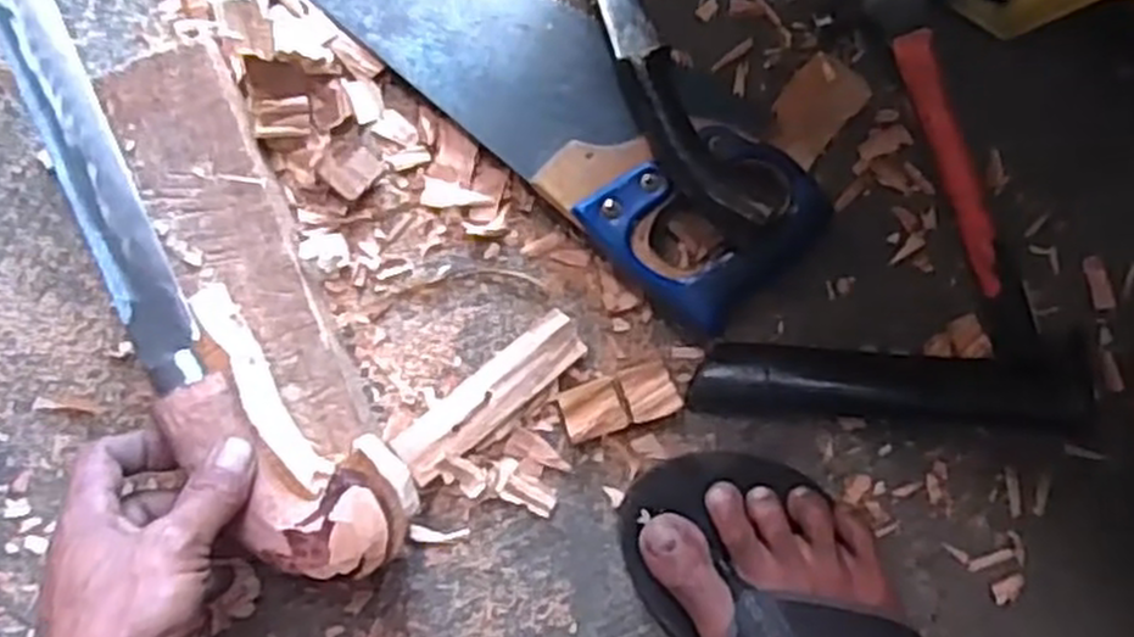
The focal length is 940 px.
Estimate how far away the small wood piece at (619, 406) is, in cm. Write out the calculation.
Edge pixels: (561, 421), (676, 383)
Real size: about 6.7 cm
Apparent size = sqrt((676 - 561)^2 + (421 - 383)^2) = 121 px
Depth = focal length * real size / apparent size = 940 * 6.7 / 121 = 52.0 cm
